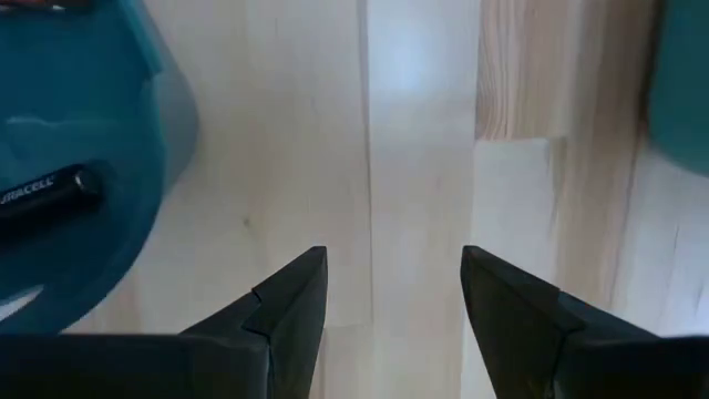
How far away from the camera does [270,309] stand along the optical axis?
0.220 feet

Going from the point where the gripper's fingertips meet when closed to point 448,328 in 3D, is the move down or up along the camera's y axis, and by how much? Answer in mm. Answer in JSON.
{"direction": "down", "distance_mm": 41}

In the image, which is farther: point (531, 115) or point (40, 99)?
point (531, 115)

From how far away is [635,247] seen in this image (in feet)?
0.560

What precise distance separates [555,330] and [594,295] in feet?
0.462

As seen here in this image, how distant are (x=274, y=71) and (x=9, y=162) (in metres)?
0.097

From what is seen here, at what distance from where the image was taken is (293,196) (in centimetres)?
14.1

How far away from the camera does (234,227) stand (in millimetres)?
141

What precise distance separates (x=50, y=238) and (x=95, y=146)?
0.039 metres

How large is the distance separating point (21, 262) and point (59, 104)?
2.39 inches

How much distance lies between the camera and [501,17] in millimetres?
136

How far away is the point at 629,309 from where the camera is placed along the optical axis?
179 mm

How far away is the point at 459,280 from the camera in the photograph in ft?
0.528

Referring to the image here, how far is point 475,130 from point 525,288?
86mm

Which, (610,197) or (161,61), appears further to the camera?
(610,197)

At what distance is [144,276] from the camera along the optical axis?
140 mm

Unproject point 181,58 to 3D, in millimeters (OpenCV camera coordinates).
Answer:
(-63, -50, 124)

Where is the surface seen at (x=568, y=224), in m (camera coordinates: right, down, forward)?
(0.095, 0.010, 0.162)

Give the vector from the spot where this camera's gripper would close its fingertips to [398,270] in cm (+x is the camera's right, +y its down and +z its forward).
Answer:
(0.6, 1.2, 4.6)

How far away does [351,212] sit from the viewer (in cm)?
14.6

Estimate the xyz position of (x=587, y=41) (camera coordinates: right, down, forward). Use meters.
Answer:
(0.092, -0.065, 0.143)

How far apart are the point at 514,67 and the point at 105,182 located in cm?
16.1

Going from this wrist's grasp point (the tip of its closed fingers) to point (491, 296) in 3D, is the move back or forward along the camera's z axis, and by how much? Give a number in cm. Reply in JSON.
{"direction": "back", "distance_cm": 2.4}

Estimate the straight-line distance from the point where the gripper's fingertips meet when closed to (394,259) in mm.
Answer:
45

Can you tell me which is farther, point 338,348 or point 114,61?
point 338,348
